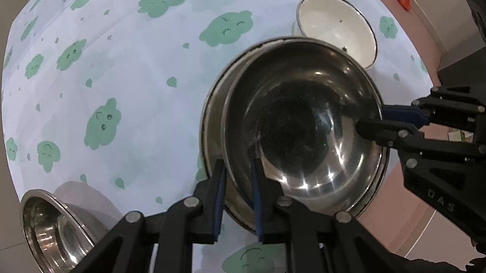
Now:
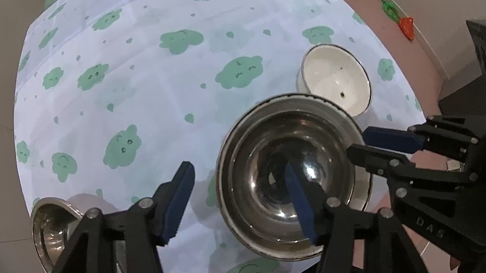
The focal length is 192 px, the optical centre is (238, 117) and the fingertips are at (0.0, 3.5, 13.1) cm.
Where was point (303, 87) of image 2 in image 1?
[301, 35]
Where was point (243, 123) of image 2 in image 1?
[232, 74]
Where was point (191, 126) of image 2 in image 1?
[174, 90]
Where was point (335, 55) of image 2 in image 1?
[333, 5]
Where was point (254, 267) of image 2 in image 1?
[258, 251]
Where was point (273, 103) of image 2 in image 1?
[266, 48]
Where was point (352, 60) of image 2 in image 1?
[353, 10]
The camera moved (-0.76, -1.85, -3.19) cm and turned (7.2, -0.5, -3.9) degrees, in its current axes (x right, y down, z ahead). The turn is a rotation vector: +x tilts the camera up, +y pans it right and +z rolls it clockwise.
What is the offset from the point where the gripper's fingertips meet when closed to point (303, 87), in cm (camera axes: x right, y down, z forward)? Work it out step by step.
Same point in image 1: (301, 35)
Lens distortion: too large to triangulate
Depth ≈ 24.8 cm
Right of the camera ≈ 8.8 cm
Down from the camera ≈ -4.1 cm
From the fingertips = (right, down, depth) - fingertips = (8.8, -4.1, 24.8) - (0.0, 3.5, 13.1) = (8.8, -7.6, 11.7) cm
Between the fingers? no
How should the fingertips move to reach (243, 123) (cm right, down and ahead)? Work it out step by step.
Same point in image 1: (232, 74)
Lens distortion: small
With the camera's turn undone = (232, 74) rotated by (-7.2, 0.5, 3.9) degrees = (236, 99)
Shift in y = 99 - 123 = -24 px
Pixels from centre = 99 - 117 = -18 px
Depth = (focal length · move down - pixels from centre · move ahead) / shift = (192 · (-1.85) - (-18) · (-3.19)) / (-24) = (-355.2 - 57.42) / (-24) = -412.62 / (-24) = 17.2 cm
Right of the camera = (x - centre x) · depth / focal length = (243 - 238) · 17.2 / 192 = 0.4 cm
Down from the camera = (y - centre y) · depth / focal length = (123 - 117) · 17.2 / 192 = 0.5 cm
From the fingertips = (right, down, depth) - fingertips = (0.4, 0.5, 17.2) - (0.0, 3.5, 13.1) = (0.4, -3.0, 4.1) cm
Between the fingers? no
